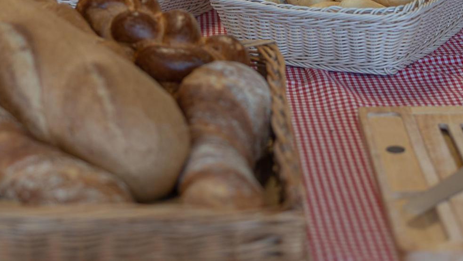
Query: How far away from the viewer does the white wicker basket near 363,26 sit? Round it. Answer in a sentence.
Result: Relative to the camera, the white wicker basket near 363,26 sits at a depth of 129 cm.
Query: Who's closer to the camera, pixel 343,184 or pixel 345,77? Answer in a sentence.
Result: Checking pixel 343,184 against pixel 345,77, the one with less depth is pixel 343,184.
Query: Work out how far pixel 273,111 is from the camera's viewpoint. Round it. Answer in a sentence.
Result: Along the camera's viewing axis, pixel 273,111 is 109 cm out.
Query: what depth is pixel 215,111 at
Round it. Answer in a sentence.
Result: Looking through the camera, pixel 215,111 is about 106 cm away.
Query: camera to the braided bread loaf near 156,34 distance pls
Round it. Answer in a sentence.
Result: The depth at the braided bread loaf near 156,34 is 114 cm.
